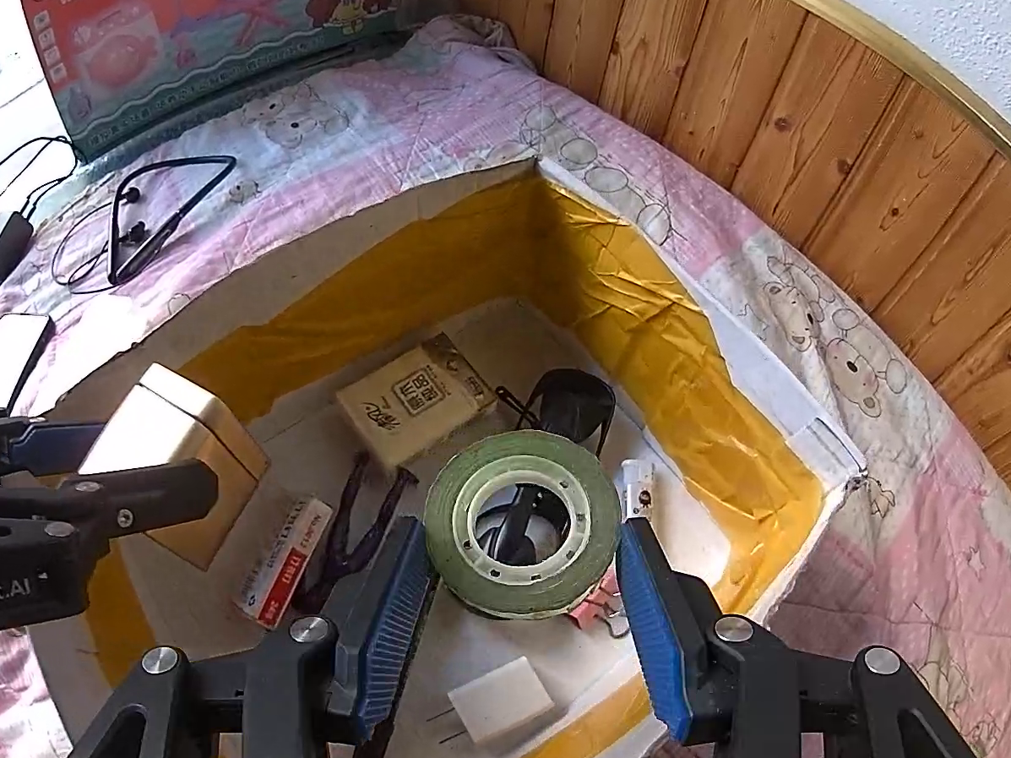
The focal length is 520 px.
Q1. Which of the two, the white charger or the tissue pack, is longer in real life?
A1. The tissue pack

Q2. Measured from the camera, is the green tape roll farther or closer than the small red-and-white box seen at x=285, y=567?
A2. Closer

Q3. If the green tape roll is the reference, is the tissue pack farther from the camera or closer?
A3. Farther

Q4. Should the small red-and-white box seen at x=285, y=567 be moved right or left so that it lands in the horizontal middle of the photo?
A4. Right

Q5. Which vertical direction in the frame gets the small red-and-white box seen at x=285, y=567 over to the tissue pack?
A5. Up

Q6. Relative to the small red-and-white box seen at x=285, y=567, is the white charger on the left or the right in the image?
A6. Right

